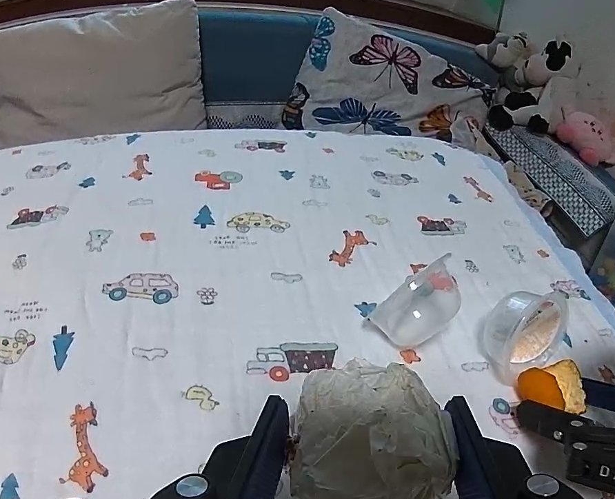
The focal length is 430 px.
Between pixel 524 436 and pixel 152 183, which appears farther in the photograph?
pixel 152 183

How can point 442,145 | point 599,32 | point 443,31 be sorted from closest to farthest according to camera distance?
point 442,145
point 599,32
point 443,31

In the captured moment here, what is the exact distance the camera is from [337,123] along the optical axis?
1095 millimetres

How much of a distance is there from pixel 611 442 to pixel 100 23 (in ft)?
3.858

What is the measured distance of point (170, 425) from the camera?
20.5 cm

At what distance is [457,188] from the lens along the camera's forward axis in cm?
46.6

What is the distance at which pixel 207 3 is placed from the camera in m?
1.215

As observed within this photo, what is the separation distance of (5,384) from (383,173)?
16.07 inches

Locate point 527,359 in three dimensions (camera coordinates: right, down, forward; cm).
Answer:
(15.7, 7.7, 26.8)

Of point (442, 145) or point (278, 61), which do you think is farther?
point (278, 61)

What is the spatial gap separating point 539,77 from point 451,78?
30.0cm

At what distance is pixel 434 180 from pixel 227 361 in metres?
0.331

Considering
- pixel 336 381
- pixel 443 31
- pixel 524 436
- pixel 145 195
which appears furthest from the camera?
pixel 443 31

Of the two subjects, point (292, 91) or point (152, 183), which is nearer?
point (152, 183)

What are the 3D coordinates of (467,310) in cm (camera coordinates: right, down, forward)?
(12.2, 4.6, 30.7)

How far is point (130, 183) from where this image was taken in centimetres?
37.7

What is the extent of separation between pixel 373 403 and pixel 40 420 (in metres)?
0.200

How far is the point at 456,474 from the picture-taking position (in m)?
0.090

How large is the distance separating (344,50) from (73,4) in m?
0.930

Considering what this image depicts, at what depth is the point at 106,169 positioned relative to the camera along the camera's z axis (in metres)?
0.394

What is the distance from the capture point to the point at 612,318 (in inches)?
12.90

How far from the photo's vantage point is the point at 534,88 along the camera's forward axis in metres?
1.164

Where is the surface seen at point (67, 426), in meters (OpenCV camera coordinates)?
(-0.136, 0.091, 0.192)
